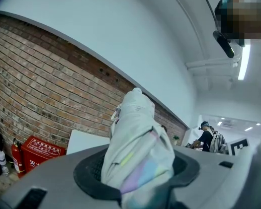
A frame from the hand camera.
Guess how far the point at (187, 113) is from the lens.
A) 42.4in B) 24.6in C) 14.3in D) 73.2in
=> D
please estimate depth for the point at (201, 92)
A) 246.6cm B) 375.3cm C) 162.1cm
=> A
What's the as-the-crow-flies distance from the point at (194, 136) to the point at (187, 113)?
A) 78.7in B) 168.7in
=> A
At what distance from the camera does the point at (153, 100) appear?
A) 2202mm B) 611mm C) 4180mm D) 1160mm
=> D
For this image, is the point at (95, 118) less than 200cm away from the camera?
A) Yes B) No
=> A
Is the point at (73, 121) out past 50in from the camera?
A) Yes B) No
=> B
